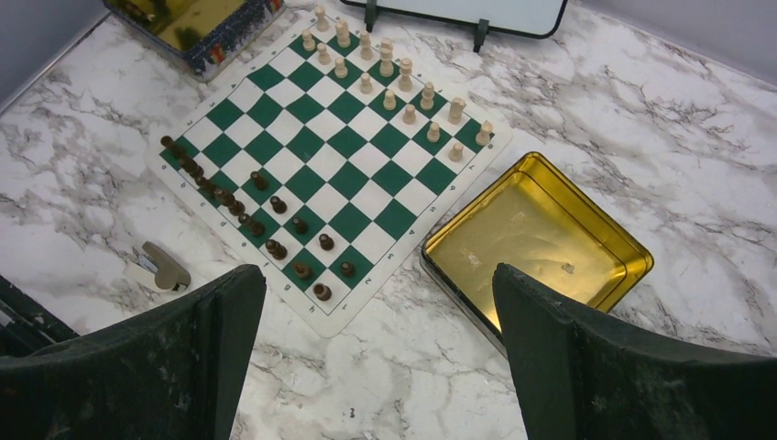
The left/right gap between the gripper fingers and the dark pawn at pixel (324,240) measures 6.6cm left.
The approach-axis offset between the TCP and the dark pawn at pixel (324,240) is 18.3cm.
The lateral correction needed for the shallow square gold metal tin at pixel (532,226) is to the right.
Aligning the TCP with the board at pixel (357,171) requires a shift to the left.
In the gripper's forward direction, the gap from the tips to the shallow square gold metal tin at pixel (532,226) measures 20.7cm.
